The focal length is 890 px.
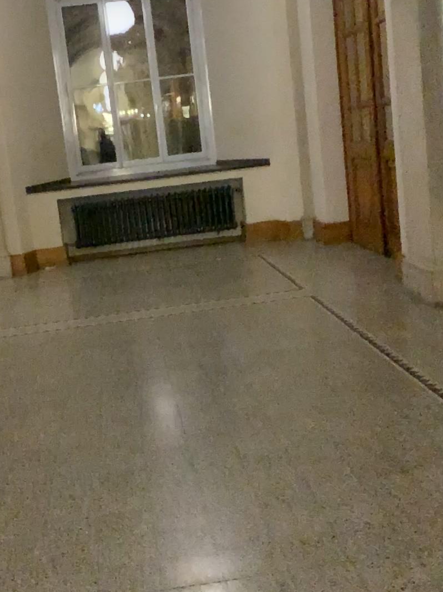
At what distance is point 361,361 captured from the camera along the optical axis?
4934 mm

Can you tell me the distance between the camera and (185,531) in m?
3.12

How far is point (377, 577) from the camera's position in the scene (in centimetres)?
272

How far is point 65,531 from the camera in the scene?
321cm

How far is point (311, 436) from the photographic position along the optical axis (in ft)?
12.8
